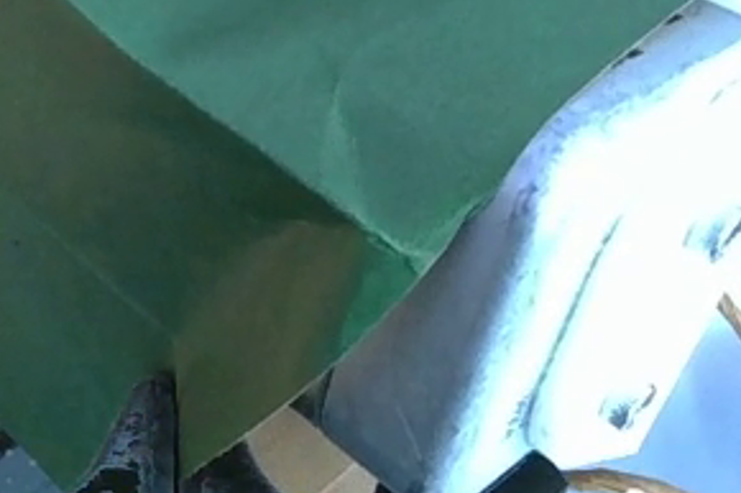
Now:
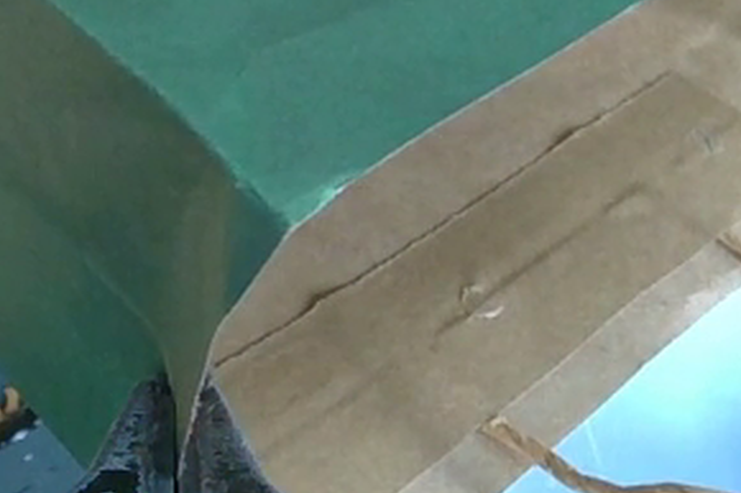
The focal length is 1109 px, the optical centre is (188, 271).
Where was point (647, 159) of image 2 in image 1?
hidden
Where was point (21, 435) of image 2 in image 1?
out of view
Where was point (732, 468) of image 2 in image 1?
[660, 459]
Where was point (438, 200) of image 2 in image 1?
hidden
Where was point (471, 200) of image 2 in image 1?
hidden
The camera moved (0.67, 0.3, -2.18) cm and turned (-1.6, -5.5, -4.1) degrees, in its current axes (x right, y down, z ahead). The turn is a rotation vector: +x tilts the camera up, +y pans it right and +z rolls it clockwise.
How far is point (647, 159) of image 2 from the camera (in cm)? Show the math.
In image 1: hidden, so can't triangulate
Depth ≈ 25.3 cm
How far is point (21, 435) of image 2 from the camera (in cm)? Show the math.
In image 1: out of view, so can't triangulate
Depth ≈ 37.8 cm
